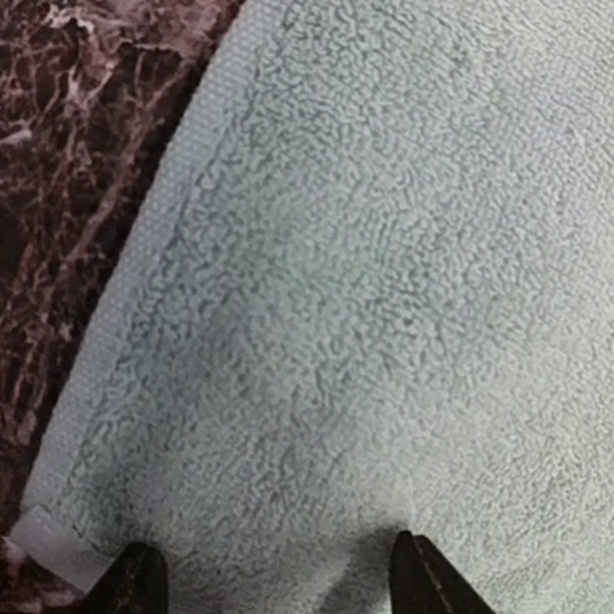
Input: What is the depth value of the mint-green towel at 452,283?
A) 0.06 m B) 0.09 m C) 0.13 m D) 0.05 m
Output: B) 0.09 m
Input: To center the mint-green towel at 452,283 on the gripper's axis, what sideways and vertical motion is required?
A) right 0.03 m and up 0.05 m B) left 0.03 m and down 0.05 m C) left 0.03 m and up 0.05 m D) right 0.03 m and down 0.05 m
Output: A) right 0.03 m and up 0.05 m
